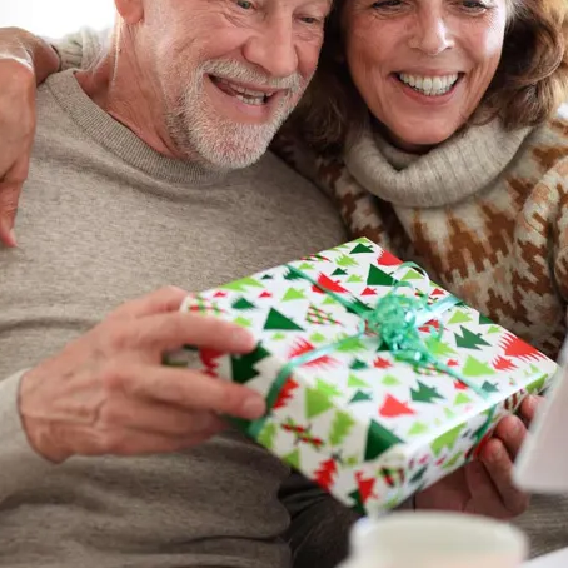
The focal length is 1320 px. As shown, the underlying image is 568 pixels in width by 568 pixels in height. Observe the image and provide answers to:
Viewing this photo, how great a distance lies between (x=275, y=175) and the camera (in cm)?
159

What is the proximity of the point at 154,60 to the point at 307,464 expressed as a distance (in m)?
0.63

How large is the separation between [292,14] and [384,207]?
0.28 metres

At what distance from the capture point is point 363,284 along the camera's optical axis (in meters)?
1.17

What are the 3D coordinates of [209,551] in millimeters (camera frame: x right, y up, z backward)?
(-73, -260, -1303)

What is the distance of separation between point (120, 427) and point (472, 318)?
13.6 inches

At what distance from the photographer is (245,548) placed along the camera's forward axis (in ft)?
4.36

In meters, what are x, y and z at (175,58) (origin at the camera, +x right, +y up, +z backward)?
(-0.12, 0.25, -1.46)

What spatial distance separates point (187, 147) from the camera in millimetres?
1468

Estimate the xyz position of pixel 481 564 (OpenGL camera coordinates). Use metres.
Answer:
(0.11, -0.16, -0.74)

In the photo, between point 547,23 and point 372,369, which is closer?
point 372,369

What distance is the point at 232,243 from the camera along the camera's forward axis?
1.47 meters

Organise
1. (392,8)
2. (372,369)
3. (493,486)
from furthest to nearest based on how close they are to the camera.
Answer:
(392,8) → (493,486) → (372,369)

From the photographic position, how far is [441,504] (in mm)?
1327

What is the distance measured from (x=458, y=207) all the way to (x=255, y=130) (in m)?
0.25

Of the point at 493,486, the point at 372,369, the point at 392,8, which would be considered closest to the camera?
the point at 372,369

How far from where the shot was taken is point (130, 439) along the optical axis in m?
1.06

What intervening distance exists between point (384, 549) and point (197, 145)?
0.78m

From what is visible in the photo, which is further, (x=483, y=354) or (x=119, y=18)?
(x=119, y=18)

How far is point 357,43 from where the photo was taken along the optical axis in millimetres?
1528

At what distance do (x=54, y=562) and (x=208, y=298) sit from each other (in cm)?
34

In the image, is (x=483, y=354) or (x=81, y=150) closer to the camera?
(x=483, y=354)

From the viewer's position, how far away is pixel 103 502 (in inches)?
49.5
